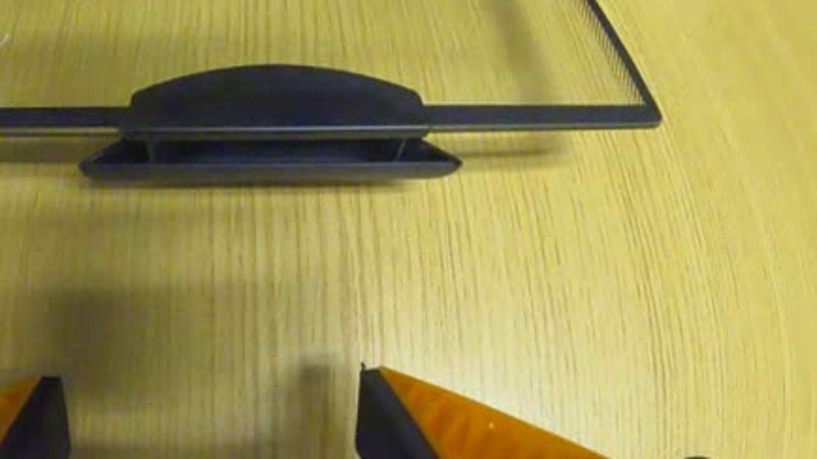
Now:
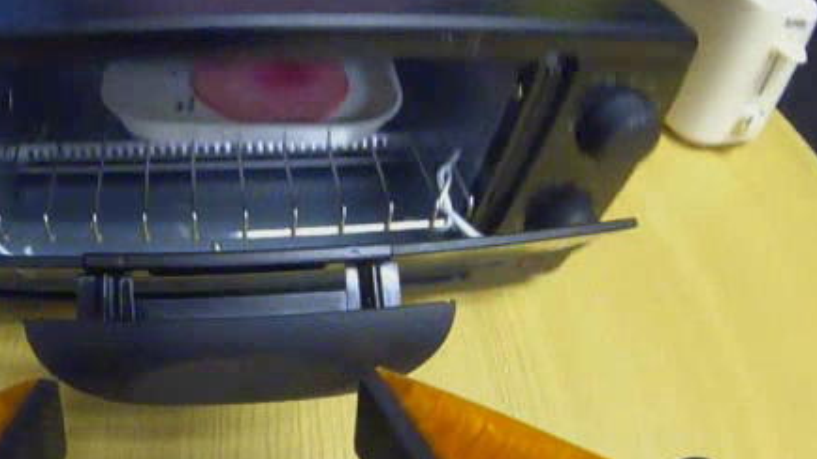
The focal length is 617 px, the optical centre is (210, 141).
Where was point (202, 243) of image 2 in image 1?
out of view
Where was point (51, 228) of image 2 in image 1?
out of view
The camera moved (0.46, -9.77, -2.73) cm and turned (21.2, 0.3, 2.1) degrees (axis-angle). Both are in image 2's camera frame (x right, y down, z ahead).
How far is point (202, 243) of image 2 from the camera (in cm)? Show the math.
Same point in image 1: out of view, so can't triangulate
Depth by eye ~ 27.6 cm
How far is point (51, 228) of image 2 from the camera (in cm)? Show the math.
Same point in image 1: out of view, so can't triangulate
Depth by eye ~ 28.3 cm
